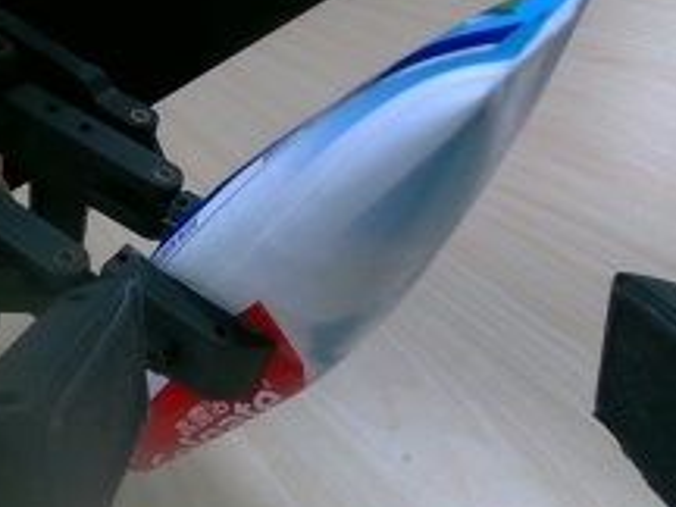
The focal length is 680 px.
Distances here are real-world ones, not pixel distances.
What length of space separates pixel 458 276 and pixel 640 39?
215mm

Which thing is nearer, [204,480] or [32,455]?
[32,455]

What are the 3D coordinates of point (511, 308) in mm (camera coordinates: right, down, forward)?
(76, 24, 303)

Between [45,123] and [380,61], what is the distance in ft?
1.181

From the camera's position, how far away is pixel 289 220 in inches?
4.95

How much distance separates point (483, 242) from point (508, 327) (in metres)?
0.055

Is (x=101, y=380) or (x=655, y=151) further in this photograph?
(x=655, y=151)

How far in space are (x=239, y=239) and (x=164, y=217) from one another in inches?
1.95

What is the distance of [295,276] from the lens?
0.132 metres

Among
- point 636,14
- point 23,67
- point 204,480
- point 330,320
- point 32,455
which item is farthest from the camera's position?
point 636,14

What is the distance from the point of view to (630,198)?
0.330 m

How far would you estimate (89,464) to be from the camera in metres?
0.073

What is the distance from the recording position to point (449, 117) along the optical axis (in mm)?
108

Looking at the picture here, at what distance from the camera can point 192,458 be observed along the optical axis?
0.293m

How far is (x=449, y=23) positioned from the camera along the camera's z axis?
20.05 inches

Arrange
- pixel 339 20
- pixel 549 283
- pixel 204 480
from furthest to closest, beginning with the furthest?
pixel 339 20, pixel 549 283, pixel 204 480

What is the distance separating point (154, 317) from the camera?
0.142m

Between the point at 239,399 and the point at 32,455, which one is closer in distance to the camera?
the point at 32,455

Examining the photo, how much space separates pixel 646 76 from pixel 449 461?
0.861 feet

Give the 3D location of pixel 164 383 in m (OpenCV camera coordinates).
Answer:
(-0.043, 0.032, 0.167)

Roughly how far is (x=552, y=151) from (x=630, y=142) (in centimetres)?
3.9

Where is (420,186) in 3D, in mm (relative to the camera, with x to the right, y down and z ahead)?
(14, -11, 114)

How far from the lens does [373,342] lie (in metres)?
0.311
